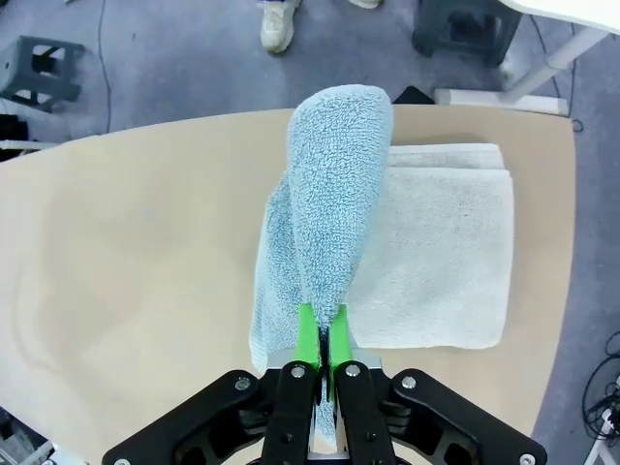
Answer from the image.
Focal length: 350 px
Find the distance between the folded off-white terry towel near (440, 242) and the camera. Around 0.311 m.
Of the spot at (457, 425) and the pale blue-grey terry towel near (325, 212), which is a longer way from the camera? I think the pale blue-grey terry towel near (325, 212).
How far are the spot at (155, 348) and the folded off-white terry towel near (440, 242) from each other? That's roughly 0.363 m.
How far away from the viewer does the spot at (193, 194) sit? I'd estimate 0.369 m.
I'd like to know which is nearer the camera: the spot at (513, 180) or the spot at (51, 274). the spot at (513, 180)
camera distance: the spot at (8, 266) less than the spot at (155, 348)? no
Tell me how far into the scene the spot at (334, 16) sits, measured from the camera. About 1.138 m from the camera.
